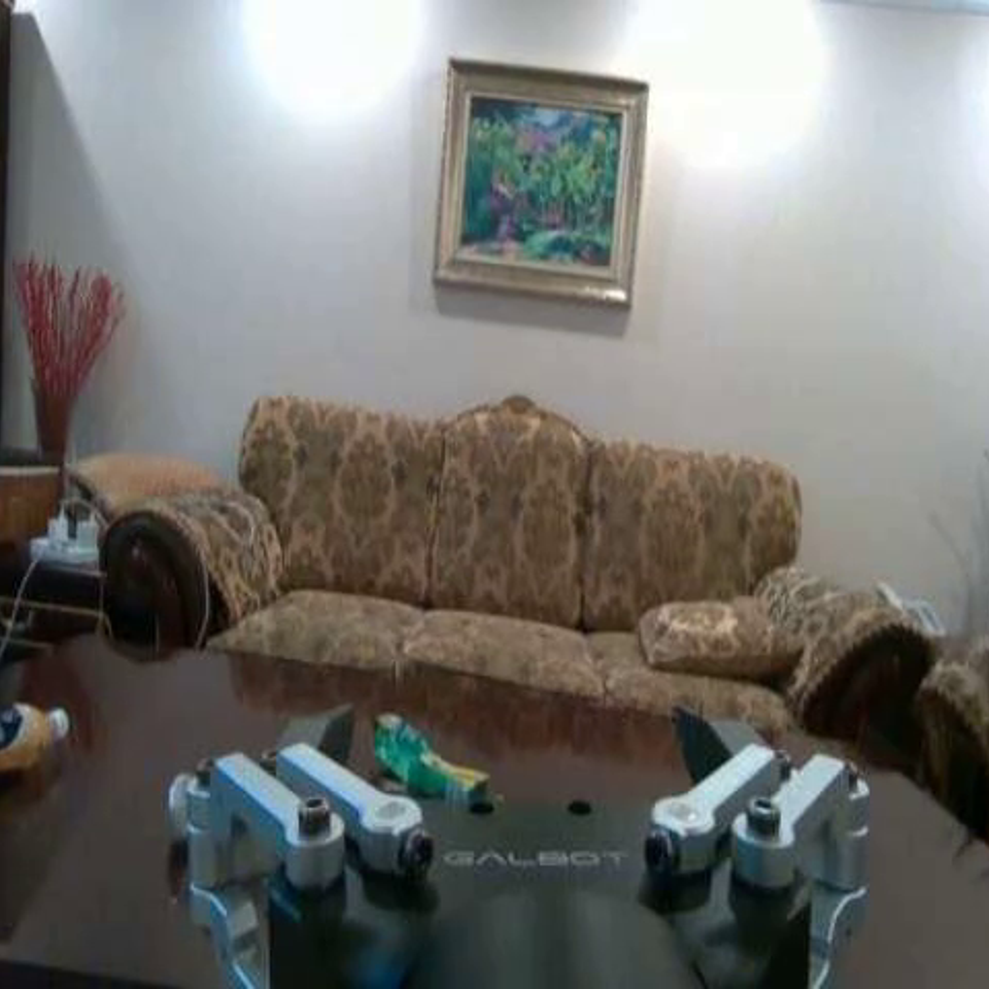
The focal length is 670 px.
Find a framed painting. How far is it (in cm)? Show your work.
Pixel: (544, 145)
Edges: (441, 174), (640, 191)
Span in the image = √((640 - 441)² + (191 - 174)²) = 200 px
Physical span ≈ 79.3 cm
Distance from the camera = focal length · physical span / span in the image = 670 · 79.3 / 200 = 265.7 cm
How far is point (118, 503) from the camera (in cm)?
217.4
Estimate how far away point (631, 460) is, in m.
2.427
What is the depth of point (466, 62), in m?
2.632
